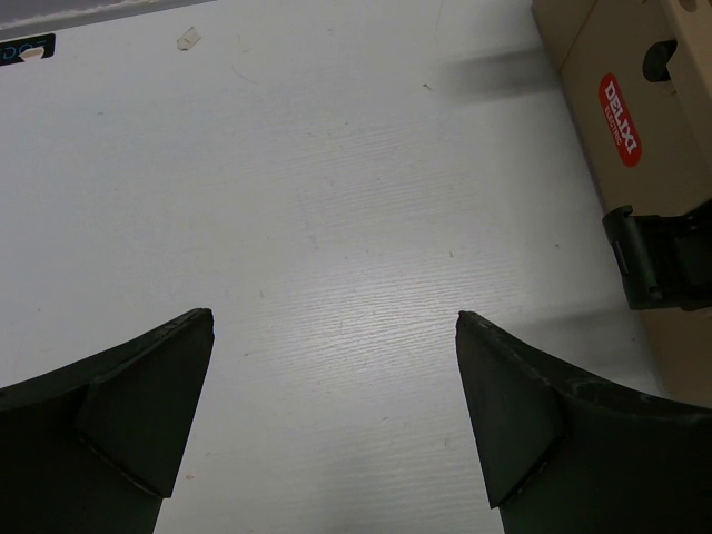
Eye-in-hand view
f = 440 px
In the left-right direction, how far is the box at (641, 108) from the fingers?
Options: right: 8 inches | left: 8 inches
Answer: right: 8 inches
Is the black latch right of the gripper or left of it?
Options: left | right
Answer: right
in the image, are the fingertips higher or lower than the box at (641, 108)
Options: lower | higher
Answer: lower
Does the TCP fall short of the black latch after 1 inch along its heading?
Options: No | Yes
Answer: Yes
